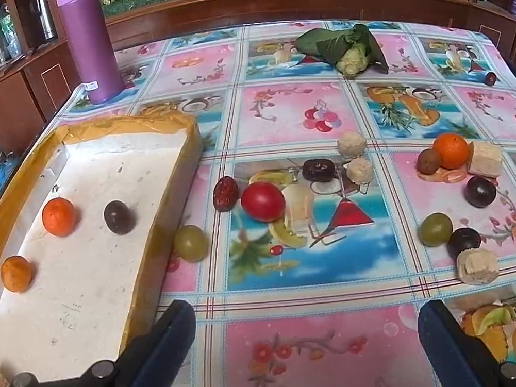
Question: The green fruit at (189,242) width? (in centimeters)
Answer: That'd be about 2.7cm.

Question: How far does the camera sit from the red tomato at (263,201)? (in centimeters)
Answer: The depth is 22.3cm.

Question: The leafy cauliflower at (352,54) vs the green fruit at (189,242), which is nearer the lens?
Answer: The green fruit is in front.

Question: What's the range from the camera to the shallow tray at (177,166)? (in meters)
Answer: It's 0.221m away.

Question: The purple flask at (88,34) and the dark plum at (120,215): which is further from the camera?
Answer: The farther one is the purple flask.

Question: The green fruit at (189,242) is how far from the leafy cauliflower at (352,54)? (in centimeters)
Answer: Approximately 31.2cm.

